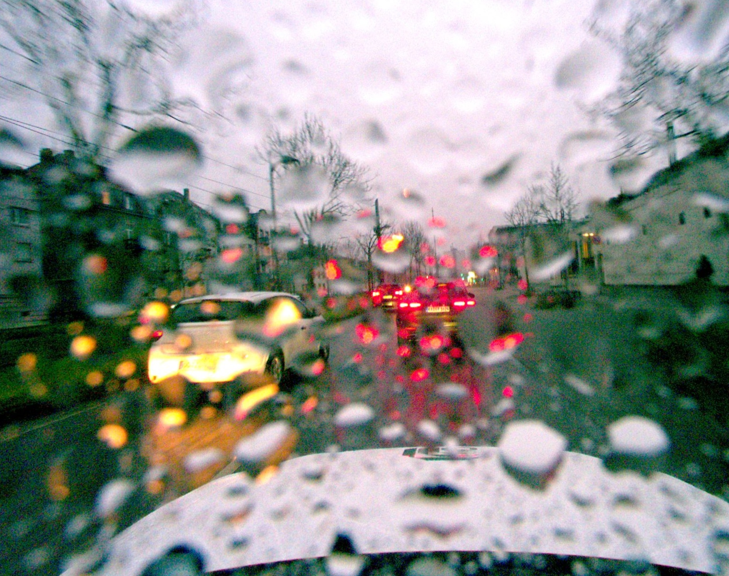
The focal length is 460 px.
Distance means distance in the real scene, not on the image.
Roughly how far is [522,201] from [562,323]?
2099cm

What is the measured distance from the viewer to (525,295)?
30.5 m

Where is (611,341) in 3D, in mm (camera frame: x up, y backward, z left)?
(-1079, -8698, -5072)

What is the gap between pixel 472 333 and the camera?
9.16 m

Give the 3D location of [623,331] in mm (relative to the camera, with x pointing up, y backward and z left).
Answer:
(-1034, -10086, -6222)

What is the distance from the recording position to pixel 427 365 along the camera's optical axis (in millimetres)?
9224

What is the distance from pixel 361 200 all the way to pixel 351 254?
53320mm

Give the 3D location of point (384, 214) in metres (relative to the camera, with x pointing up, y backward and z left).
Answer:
(5.50, -34.28, -1.73)

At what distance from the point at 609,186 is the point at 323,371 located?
73.4ft

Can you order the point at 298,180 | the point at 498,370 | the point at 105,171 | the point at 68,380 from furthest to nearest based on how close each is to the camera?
1. the point at 298,180
2. the point at 105,171
3. the point at 68,380
4. the point at 498,370

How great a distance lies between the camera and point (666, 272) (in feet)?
75.0

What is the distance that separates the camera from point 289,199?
21014mm

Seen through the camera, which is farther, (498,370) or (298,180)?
(298,180)

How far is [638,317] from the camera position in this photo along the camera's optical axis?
11.8 m

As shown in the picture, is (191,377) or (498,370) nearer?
(191,377)

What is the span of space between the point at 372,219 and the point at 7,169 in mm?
34175

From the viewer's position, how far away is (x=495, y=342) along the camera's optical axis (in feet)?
30.0

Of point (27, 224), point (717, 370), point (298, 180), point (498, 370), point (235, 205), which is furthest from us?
point (27, 224)

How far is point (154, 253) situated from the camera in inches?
2401

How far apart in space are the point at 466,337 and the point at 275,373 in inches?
159

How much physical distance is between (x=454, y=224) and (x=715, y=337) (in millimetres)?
5072

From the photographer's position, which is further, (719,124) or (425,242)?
(425,242)

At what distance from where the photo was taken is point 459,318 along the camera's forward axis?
925 cm
